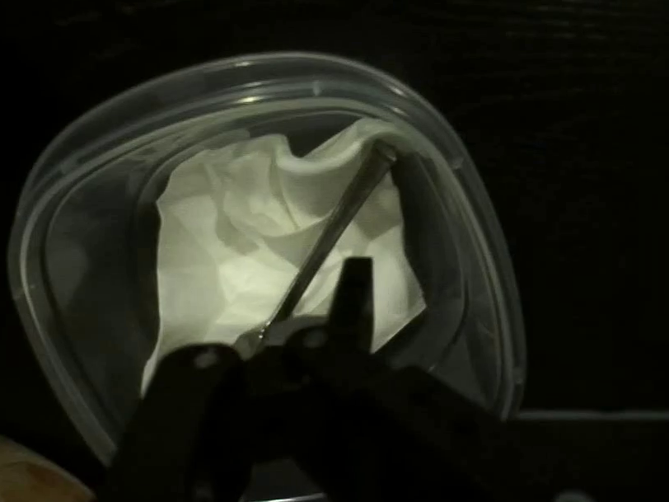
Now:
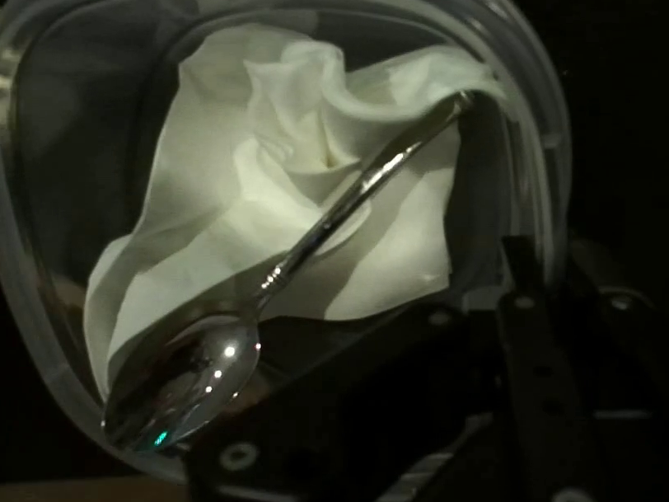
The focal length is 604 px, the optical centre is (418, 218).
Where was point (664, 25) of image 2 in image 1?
[602, 232]
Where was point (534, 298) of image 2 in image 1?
on the gripper
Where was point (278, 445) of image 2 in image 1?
on the gripper
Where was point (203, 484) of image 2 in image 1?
on the gripper
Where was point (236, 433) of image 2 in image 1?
on the gripper
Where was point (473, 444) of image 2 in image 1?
on the gripper
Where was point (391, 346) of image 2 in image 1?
on the gripper
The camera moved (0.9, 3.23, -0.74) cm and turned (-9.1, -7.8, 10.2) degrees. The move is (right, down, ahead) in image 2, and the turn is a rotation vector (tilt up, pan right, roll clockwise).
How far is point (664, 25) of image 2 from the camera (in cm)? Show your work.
Match in image 1: (602, 232)
Lens distortion: small
With the camera's turn undone = (602, 232) rotated by (9.1, 7.8, -10.2) degrees = (690, 91)
Disparity in y = 91 - 25 = 66 px
Pixels from centre = 91 - 218 = -127 px
Depth = (focal length · move down - pixels from centre · move ahead) / disparity = (604 · 3.23 - (-127) · (-0.74)) / 66 = (1950.92 - 93.98) / 66 = 1856.94 / 66 = 28.1 cm
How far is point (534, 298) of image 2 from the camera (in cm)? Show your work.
Match in image 1: it moves with the camera, so can't triangulate
Depth ≈ 12.9 cm
